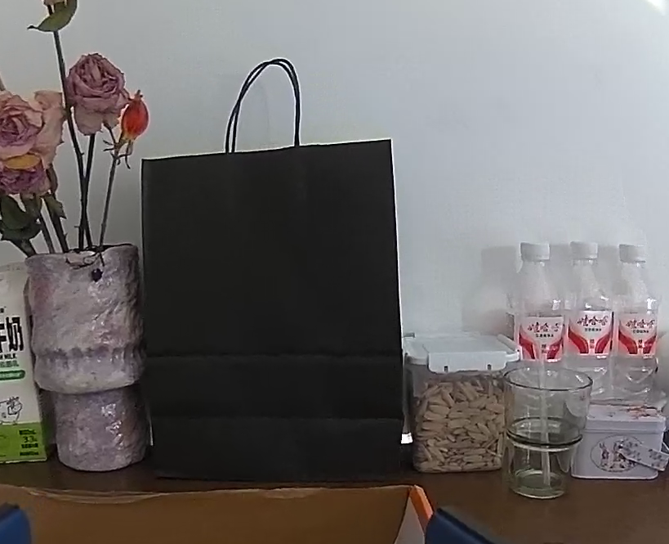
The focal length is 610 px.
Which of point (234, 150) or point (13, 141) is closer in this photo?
point (13, 141)

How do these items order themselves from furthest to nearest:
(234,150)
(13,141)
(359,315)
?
(234,150), (359,315), (13,141)

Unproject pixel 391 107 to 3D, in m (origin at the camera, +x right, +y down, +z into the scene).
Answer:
(0.068, -0.185, 0.666)

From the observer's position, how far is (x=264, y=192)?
1.918ft

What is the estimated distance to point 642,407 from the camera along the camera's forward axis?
571 millimetres

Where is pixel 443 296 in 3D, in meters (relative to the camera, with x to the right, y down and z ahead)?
(0.124, 0.025, 0.683)

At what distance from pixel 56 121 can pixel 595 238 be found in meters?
0.585

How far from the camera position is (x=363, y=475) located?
0.578 m

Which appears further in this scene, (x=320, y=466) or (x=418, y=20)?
(x=418, y=20)

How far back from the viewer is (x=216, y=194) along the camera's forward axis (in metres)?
0.588

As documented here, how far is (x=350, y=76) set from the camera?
664 mm

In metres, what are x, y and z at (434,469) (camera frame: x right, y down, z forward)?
(0.105, 0.196, 0.589)

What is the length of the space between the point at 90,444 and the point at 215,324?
0.199 metres

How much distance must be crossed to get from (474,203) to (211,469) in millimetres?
406

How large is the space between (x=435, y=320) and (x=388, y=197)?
18.8 cm

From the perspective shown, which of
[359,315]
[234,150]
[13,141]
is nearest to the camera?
[13,141]

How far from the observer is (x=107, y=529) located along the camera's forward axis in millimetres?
393

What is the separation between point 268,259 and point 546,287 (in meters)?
0.304

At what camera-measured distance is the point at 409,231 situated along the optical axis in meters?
0.677

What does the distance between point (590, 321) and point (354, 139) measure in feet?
1.069

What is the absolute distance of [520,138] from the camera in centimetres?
66.4

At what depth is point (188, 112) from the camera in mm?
673

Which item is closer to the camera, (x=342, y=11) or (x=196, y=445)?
(x=196, y=445)
